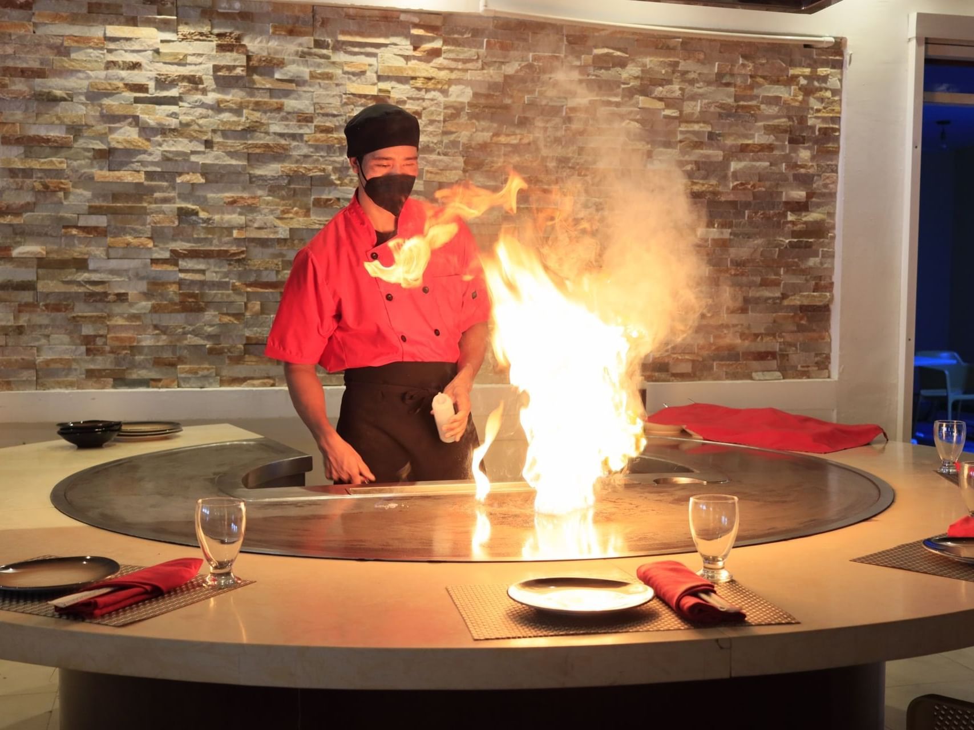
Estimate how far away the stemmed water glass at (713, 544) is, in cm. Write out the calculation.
Opposite edges: (714, 494), (714, 583)
Actual size ≈ 13.2 cm
Size in pixels = 583 - 494 = 89 px
Focal length ≈ 990 px
Distance from the camera = focal length * actual size / size in pixels = 990 * 13.2 / 89 = 146.8 cm
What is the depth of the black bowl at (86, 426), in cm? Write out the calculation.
Opposite edges: (57, 427), (121, 424)
Actual size ≈ 19.0 cm
Size in pixels = sqrt((121 - 57)^2 + (427 - 424)^2) = 64 px
Distance from the camera = focal length * actual size / size in pixels = 990 * 19.0 / 64 = 293.9 cm
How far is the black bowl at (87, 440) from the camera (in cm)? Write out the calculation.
Opposite edges: (58, 434), (117, 432)
Actual size ≈ 17.1 cm
Size in pixels = sqrt((117 - 58)^2 + (434 - 432)^2) = 59 px
Distance from the camera = focal length * actual size / size in pixels = 990 * 17.1 / 59 = 286.9 cm
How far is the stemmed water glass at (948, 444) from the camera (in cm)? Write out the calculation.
Opposite edges: (949, 419), (949, 474)
Actual size ≈ 13.4 cm
Size in pixels = 474 - 419 = 55 px
Distance from the camera = focal length * actual size / size in pixels = 990 * 13.4 / 55 = 241.2 cm
